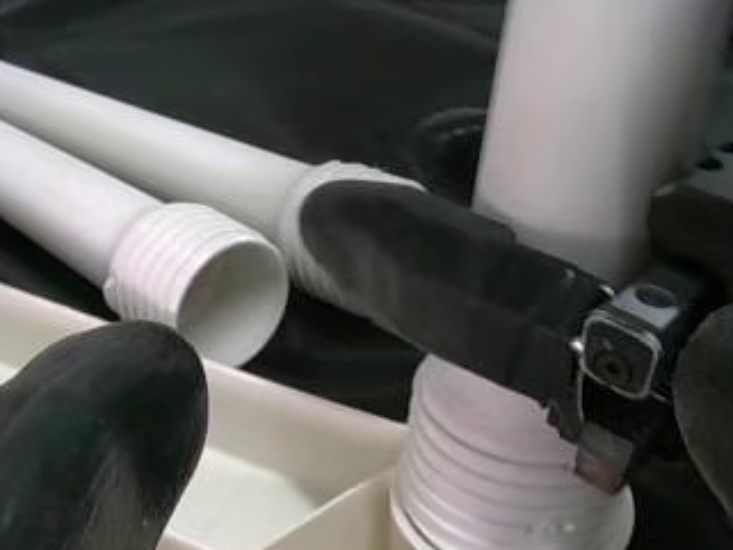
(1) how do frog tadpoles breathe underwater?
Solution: They breathe mainly through gills.
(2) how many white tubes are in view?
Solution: There are three white tubes in view.
(3) How far back from the spot at pixel column 400, row 243 is the spot at column 508, row 535 along the optical axis? Use m.
Solution: About 0.036 metres.
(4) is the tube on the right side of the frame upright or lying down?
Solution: standing upright
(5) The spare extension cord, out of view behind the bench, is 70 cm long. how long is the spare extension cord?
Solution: 70 cm
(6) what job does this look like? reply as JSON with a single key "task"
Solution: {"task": "assembling plastic tubes and a cream plastic part"}
(7) Guess how far the spot at pixel column 204, row 268 is from the lens. Use m.
Solution: It's roughly 0.251 metres from the lens.
(8) Estimate the distance from the camera to the spot at pixel column 138, row 544. Use m.
Solution: I'd estimate 0.080 metres.
